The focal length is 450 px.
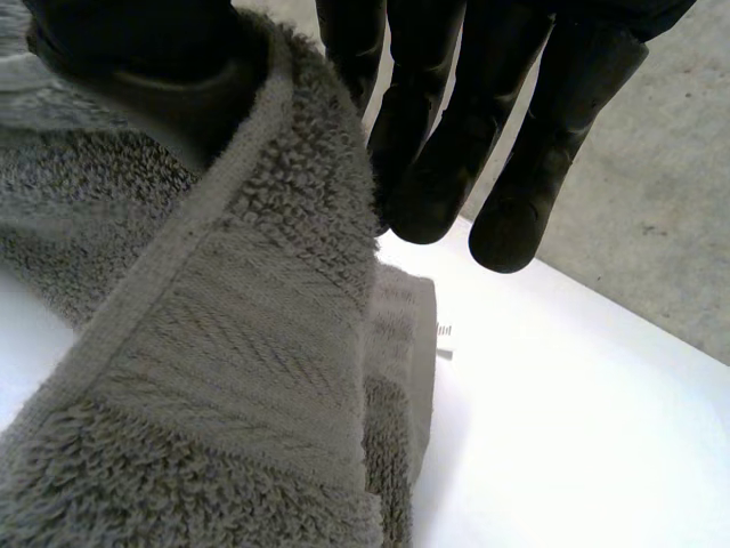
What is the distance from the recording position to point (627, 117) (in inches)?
22.34

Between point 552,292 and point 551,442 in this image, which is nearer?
point 551,442

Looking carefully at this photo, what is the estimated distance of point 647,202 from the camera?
1.906 ft

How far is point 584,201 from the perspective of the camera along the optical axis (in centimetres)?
61.3

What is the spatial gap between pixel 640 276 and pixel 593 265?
0.059m

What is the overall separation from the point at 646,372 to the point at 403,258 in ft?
0.921

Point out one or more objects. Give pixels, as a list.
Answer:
- small white label (445,344)

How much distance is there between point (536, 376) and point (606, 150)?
1.194ft

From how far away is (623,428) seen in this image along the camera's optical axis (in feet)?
1.224

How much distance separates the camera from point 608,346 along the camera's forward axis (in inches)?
19.10

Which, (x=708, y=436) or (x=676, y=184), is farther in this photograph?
(x=676, y=184)

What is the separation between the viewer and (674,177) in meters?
0.561

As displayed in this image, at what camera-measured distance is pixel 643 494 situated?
326 mm

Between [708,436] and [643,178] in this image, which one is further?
[643,178]

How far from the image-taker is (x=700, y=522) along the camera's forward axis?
0.328m

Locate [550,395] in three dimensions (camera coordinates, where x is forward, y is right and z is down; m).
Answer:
(0.372, 0.158, 0.104)

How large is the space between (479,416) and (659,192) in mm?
440

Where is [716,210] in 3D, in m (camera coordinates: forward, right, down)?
(0.551, 0.441, -0.074)
